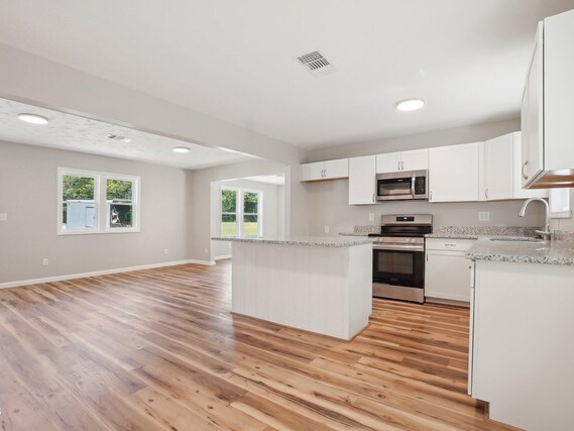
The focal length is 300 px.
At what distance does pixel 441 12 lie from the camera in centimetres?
188

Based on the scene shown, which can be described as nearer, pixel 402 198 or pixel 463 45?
pixel 463 45

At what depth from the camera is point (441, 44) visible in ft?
7.29

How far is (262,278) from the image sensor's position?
3.30 metres

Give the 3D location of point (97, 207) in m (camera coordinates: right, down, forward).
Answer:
(-3.94, -0.17, 6.20)

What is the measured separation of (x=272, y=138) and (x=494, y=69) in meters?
3.02

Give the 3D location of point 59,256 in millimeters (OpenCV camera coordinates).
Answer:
(-4274, 776, 5606)

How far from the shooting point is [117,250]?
6443 millimetres

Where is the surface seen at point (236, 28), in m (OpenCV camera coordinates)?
(-0.35, -1.31, 2.08)

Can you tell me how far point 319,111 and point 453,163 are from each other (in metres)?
1.97

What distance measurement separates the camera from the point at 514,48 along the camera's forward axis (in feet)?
7.41

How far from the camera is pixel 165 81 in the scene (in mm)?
2852

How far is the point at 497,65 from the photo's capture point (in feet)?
8.21

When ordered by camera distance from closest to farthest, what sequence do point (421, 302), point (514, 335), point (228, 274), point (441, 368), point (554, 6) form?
1. point (514, 335)
2. point (554, 6)
3. point (441, 368)
4. point (421, 302)
5. point (228, 274)

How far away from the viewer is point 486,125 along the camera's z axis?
3.95 m

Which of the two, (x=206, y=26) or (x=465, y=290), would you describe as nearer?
(x=206, y=26)

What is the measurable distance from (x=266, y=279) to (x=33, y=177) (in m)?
4.93

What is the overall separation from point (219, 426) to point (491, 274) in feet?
5.58

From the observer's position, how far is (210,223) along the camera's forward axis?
24.4ft

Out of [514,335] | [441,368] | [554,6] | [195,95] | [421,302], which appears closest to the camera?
[514,335]

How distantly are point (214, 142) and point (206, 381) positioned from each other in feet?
9.03

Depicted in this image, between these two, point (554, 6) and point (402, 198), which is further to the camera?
point (402, 198)

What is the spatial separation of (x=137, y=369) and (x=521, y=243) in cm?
317
